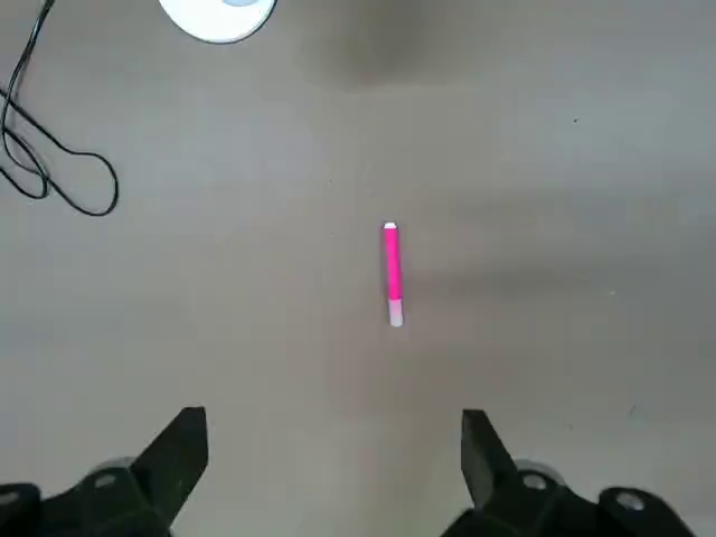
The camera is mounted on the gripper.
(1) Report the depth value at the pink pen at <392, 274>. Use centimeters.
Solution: It's 54.7 cm away.
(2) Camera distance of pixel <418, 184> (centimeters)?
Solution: Looks like 53.1 cm.
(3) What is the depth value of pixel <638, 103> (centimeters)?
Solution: Depth: 50.8 cm.
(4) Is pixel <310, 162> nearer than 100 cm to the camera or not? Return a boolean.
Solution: true
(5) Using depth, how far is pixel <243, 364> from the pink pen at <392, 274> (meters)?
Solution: It's about 0.235 m.
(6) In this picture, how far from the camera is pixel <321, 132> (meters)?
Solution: Maybe 0.519 m.
